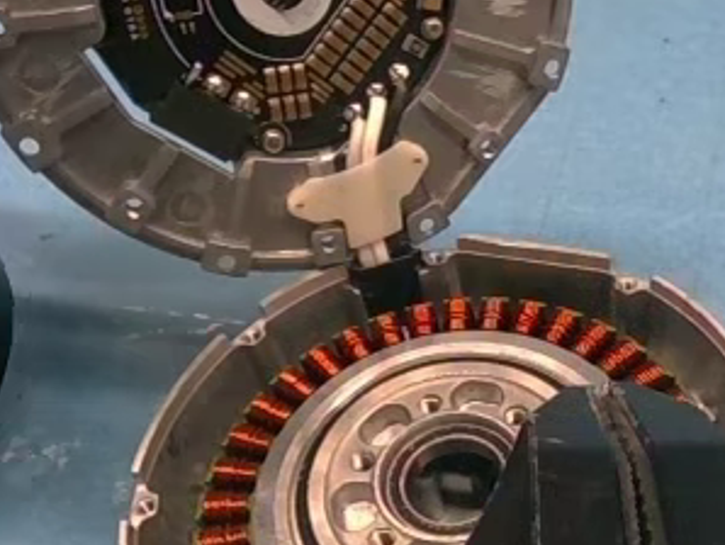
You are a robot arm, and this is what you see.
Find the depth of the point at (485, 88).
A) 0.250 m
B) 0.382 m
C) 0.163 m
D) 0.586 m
C) 0.163 m
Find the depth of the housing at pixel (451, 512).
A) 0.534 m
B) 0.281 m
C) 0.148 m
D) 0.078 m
C) 0.148 m
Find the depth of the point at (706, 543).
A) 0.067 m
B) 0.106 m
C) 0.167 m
A) 0.067 m
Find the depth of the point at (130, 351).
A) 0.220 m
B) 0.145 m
A) 0.220 m
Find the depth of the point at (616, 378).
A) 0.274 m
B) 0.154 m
B) 0.154 m
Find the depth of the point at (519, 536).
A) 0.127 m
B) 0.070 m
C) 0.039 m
B) 0.070 m
